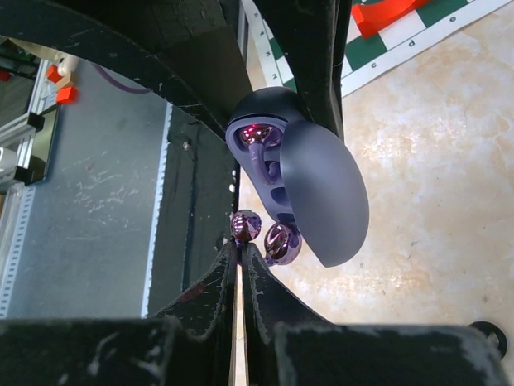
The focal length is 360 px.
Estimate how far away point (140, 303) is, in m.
0.436
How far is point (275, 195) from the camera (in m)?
0.141
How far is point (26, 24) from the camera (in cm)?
7.4
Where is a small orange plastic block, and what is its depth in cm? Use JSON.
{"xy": [66, 95], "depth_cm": 67.9}
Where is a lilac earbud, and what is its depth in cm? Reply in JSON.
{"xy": [283, 238], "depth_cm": 14.5}
